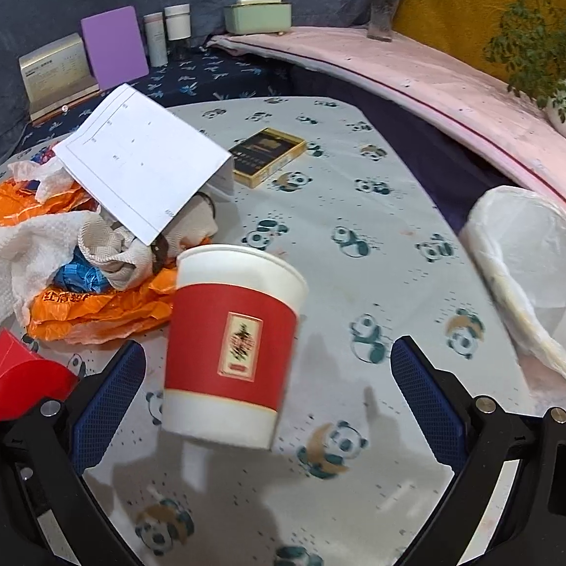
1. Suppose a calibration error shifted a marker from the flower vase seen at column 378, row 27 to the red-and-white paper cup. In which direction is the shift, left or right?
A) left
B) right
A
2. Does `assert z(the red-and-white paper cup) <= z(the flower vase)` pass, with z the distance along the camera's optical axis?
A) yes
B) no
A
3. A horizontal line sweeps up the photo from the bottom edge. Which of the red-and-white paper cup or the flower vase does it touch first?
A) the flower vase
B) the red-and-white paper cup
B
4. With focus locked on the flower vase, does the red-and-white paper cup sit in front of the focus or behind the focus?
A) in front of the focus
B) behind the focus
A
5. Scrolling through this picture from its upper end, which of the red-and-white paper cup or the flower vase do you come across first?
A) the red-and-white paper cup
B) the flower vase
B
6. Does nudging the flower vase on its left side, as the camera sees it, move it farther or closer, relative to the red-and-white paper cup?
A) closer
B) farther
B
